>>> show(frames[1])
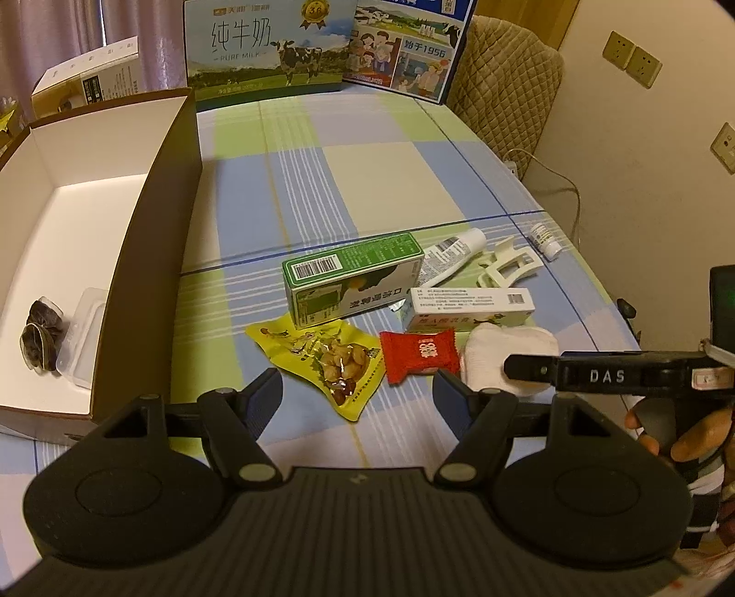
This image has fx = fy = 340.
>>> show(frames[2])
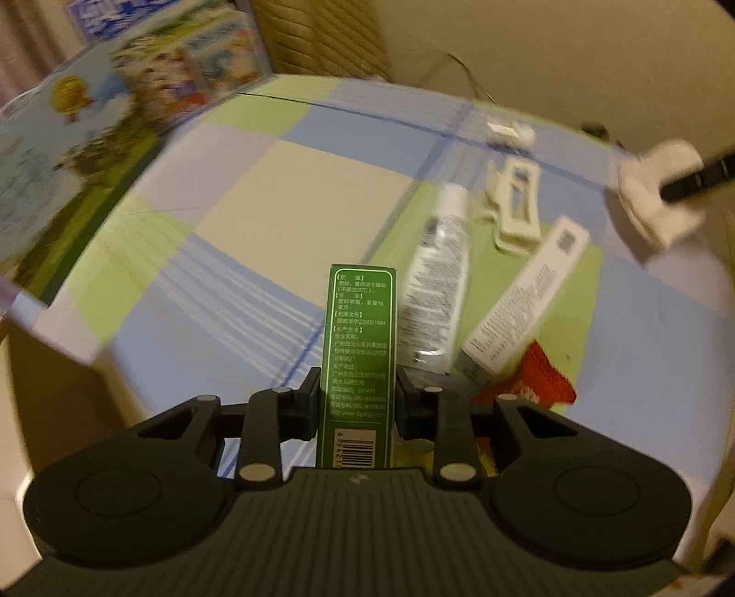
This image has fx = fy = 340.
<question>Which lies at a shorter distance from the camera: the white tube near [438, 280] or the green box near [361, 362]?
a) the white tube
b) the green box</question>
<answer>b) the green box</answer>
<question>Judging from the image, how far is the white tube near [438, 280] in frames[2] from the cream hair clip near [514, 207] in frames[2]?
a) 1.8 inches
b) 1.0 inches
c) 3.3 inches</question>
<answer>c) 3.3 inches</answer>
